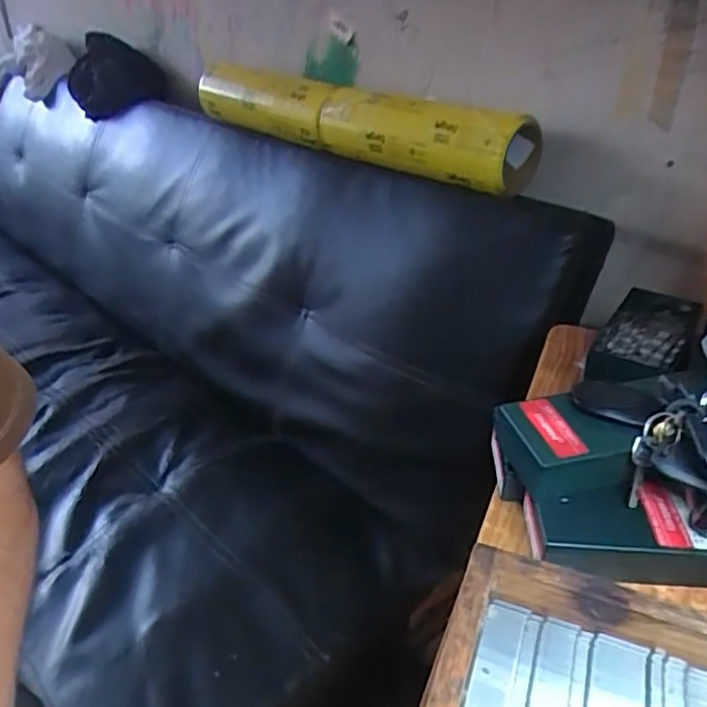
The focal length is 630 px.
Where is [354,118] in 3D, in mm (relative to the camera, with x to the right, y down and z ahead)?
(1, -342, 921)

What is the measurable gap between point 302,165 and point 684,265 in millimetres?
581

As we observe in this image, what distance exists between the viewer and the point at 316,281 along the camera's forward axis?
997 mm

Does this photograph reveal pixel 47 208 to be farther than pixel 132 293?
Yes

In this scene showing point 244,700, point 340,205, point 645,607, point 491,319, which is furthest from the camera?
point 340,205

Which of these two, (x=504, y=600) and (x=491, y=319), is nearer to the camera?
(x=504, y=600)

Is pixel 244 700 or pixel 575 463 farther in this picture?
pixel 244 700

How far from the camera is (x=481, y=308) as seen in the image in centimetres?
77.5

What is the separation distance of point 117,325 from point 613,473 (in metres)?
1.26

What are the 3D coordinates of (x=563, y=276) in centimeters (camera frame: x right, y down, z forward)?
(24.2, -8.9, 73.0)

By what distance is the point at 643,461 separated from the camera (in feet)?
1.23

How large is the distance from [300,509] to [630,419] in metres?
0.57

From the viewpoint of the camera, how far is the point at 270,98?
107.9 centimetres

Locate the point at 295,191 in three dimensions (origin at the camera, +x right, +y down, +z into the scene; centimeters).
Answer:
(-9.4, -26.3, 102.5)

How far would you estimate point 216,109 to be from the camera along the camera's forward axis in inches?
45.46

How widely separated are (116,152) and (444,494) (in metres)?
1.07

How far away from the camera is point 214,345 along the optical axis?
3.794 ft

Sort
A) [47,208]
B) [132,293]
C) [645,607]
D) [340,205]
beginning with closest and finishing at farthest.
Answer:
1. [645,607]
2. [340,205]
3. [132,293]
4. [47,208]

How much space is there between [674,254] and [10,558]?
2.374 feet

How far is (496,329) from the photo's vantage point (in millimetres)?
774

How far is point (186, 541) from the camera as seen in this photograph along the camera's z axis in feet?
2.69

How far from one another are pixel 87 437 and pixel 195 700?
0.49 m

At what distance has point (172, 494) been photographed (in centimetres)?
91.5
